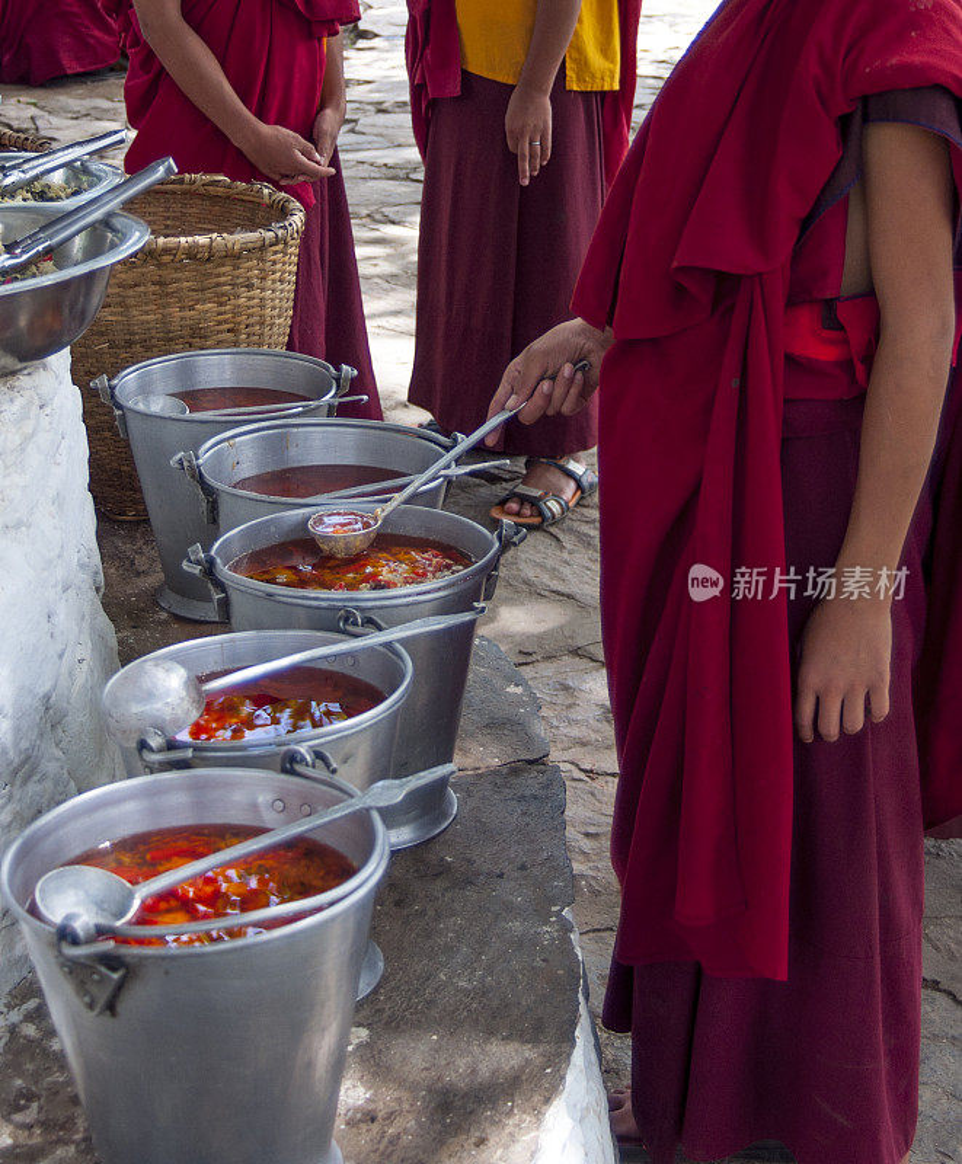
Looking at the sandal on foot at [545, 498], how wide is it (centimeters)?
Roughly 11.5 centimeters
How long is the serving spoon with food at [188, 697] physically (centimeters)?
Roughly 33.7 centimeters
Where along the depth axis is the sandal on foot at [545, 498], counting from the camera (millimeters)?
Roughly 3275 millimeters
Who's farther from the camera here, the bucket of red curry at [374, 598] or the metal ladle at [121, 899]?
The bucket of red curry
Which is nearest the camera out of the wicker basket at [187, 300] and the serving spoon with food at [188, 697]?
The serving spoon with food
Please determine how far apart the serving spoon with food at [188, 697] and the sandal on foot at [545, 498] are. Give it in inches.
Roughly 64.8 inches
